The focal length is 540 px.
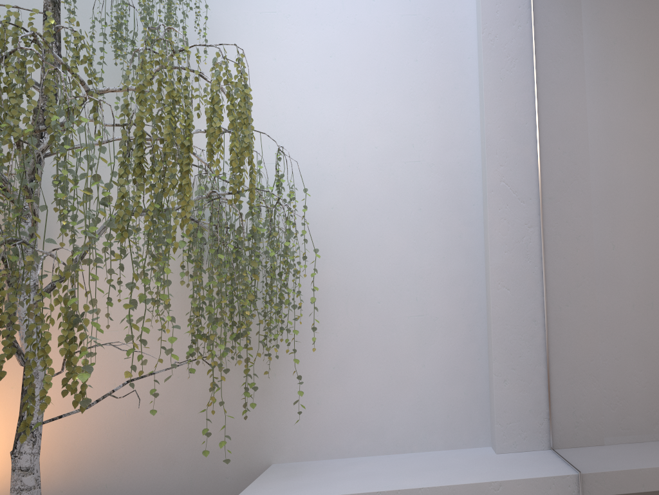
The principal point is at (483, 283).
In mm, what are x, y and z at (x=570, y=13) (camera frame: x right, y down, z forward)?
(360, -1161, 2329)

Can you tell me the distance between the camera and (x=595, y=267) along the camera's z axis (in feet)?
6.83

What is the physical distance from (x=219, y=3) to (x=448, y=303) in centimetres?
214

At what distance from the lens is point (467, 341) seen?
3027mm

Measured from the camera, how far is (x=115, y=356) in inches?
110

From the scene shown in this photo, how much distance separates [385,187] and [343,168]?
0.83ft

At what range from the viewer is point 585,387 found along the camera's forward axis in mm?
2241

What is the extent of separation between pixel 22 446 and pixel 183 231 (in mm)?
1144

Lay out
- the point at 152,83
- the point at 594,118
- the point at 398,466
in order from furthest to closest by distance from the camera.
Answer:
the point at 398,466 > the point at 594,118 > the point at 152,83

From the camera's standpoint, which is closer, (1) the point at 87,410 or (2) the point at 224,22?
(1) the point at 87,410

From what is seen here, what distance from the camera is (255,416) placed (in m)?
2.86

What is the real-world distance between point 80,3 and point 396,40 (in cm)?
171

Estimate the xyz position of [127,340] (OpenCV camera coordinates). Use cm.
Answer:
(-121, 19, 185)

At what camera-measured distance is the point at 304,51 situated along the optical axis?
10.1ft

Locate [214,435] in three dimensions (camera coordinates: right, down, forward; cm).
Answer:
(-138, 79, 283)

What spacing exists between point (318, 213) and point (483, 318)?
109 centimetres

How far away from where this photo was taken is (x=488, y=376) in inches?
119

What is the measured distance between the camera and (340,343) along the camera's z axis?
2.94m

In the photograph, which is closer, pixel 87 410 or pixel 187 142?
pixel 187 142

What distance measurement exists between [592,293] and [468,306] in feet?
3.46

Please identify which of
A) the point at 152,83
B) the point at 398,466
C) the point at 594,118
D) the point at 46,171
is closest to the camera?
the point at 152,83

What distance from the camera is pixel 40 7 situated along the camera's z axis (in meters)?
2.92

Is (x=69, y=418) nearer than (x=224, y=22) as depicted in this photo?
Yes
